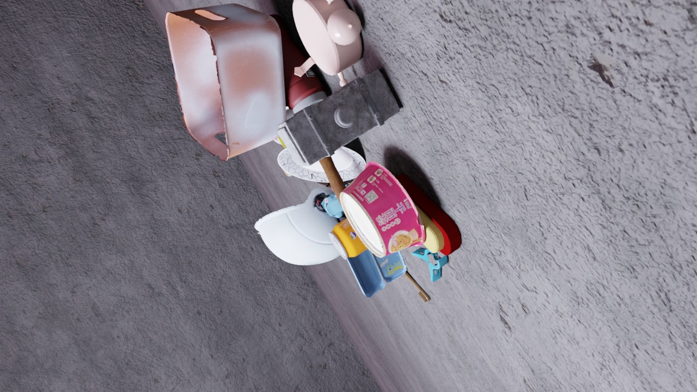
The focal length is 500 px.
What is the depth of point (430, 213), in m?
0.874
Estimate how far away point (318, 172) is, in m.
1.067
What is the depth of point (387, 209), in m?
0.855
